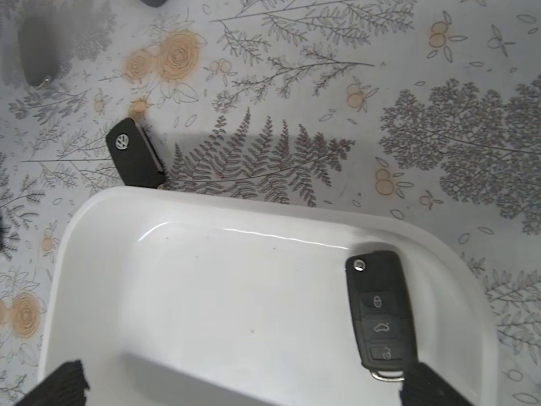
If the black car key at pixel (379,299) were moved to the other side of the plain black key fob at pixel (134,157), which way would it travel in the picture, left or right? left
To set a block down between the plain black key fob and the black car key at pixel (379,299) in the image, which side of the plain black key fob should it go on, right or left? right
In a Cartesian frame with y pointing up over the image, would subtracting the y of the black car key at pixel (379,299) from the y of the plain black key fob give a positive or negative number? positive
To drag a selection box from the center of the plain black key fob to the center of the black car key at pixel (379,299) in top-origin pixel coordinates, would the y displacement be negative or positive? positive
